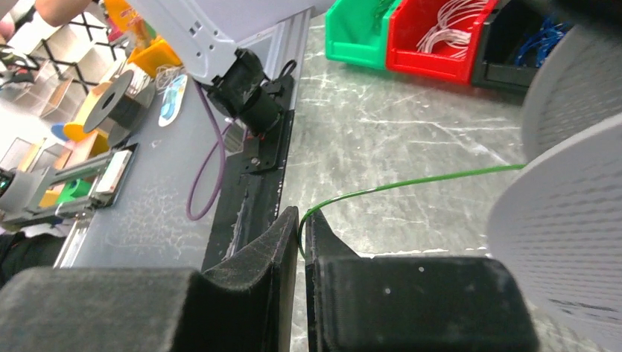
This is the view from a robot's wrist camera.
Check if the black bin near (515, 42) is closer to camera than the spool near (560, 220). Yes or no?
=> no
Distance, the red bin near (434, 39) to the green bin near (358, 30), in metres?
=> 0.140 m
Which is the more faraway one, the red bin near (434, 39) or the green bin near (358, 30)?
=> the green bin
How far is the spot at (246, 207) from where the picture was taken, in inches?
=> 19.2 in
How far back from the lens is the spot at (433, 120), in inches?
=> 15.9 in
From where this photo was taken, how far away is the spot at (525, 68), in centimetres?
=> 32.5 cm
